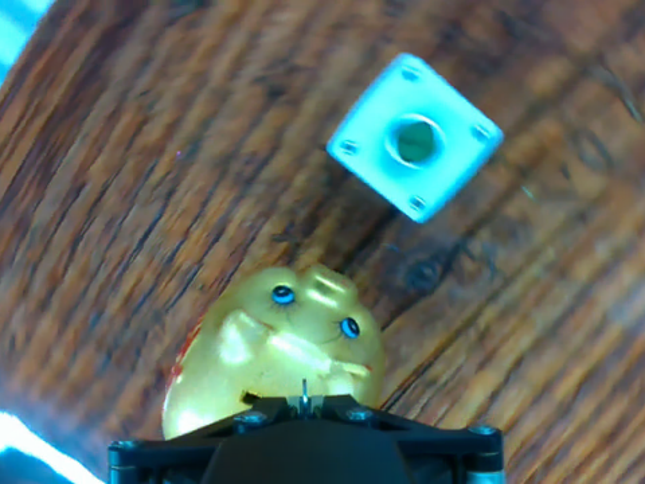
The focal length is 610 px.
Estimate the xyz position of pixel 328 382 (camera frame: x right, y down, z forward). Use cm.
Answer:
(0.3, 7.8, 33.5)

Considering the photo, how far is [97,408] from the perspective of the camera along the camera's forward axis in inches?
18.26

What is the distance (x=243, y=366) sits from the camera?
332mm

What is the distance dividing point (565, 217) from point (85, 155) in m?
0.341

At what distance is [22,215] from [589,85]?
15.98 inches

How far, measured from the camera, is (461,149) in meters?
0.346

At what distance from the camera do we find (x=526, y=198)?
1.411 ft

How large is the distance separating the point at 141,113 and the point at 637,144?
1.121 ft

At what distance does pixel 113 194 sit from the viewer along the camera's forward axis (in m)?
0.433

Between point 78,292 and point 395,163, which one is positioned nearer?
point 395,163

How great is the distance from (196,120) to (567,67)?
254mm

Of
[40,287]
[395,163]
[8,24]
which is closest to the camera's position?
[395,163]

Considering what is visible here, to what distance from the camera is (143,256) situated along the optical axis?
17.37 inches

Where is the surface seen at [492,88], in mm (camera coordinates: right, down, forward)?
(115, -104, 416)

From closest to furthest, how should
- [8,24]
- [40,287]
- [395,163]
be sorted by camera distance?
[395,163], [8,24], [40,287]

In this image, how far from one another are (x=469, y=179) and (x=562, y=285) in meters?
0.104

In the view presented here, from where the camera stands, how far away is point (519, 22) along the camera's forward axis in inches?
16.06

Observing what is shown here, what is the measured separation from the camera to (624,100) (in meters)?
0.417

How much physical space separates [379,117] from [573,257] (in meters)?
0.191

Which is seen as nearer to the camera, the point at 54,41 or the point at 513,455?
the point at 54,41

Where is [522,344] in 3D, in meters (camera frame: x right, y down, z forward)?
(0.147, 0.076, 0.451)

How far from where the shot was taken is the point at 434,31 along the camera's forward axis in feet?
1.345

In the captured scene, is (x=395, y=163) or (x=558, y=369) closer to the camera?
(x=395, y=163)
